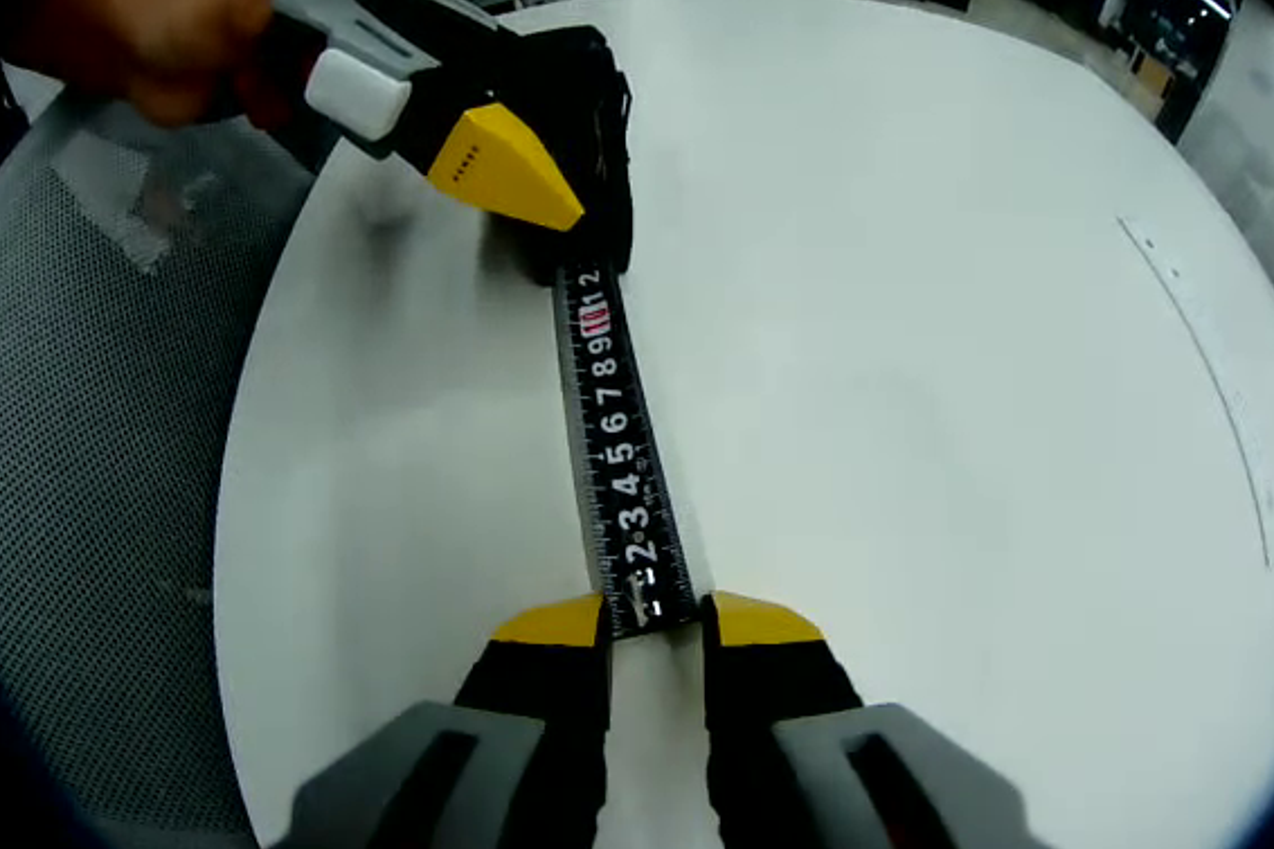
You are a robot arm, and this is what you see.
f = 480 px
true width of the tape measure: 2.5 cm.
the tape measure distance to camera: 12.4 cm.
